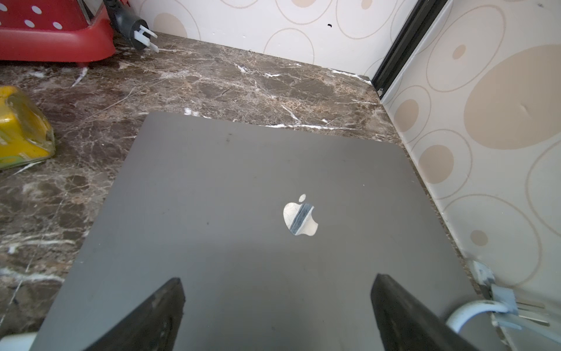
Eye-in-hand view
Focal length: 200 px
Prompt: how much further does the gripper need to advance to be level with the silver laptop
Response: 8.8 cm

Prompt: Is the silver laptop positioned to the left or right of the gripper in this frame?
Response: Left

